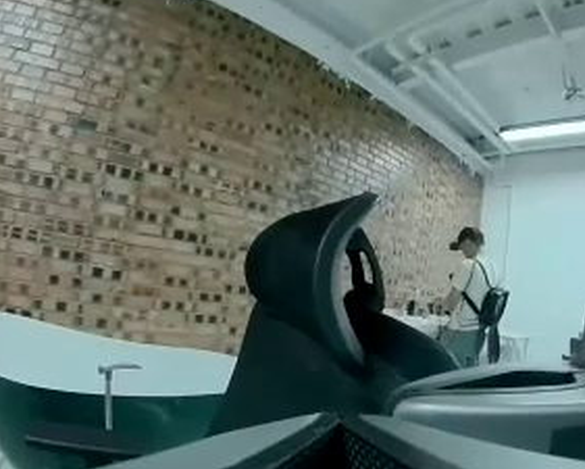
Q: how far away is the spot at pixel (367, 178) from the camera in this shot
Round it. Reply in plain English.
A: Close to 224 cm.
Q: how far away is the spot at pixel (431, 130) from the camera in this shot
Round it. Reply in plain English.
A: Close to 257 cm.
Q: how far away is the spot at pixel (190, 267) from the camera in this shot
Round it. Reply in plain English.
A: Close to 159 cm.
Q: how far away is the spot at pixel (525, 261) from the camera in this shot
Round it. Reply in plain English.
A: Close to 263 cm.
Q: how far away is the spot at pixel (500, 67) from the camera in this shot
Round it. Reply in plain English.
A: Close to 200 cm.
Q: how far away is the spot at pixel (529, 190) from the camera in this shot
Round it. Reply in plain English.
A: Close to 271 cm.
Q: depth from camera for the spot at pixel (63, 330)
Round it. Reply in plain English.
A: Looks like 124 cm.
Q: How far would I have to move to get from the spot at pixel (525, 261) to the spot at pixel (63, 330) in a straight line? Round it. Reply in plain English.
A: Looks like 365 cm.
